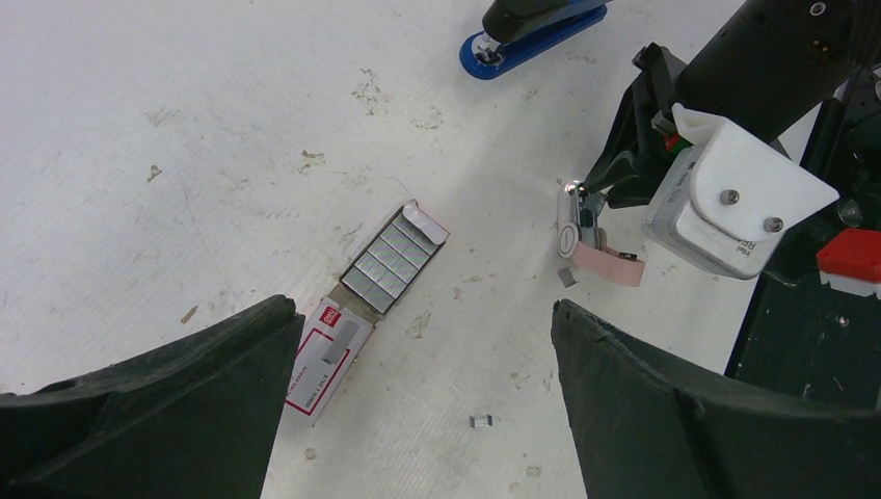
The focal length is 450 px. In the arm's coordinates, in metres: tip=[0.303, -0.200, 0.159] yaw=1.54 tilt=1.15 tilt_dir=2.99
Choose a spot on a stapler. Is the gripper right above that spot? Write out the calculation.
Stapler: pixel (527, 25)
Spot straight below the gripper: (371, 337)
Gap right in the picture ≈ 0.092 m
Gap up in the picture ≈ 0.211 m
Picture right, in the arm's axes = (cos(yaw), sin(yaw)) = (cos(1.54), sin(1.54)) = (0.031, 1.000)
Picture up, in the arm's axes = (-sin(yaw), cos(yaw)) = (-1.000, 0.031)
Move = gap right × picture right + gap up × picture up = 0.092 × (0.031, 1.000) + 0.211 × (-1.000, 0.031) = (-0.208, 0.099) m
Goal = tip + move = (0.303, -0.200) + (-0.208, 0.099) = (0.095, -0.101) m
Distance to move = √((-0.208)² + 0.099²) = 0.230 m
Lined up (within 0.02 m)? 0.230 ≥ 0.02, so no
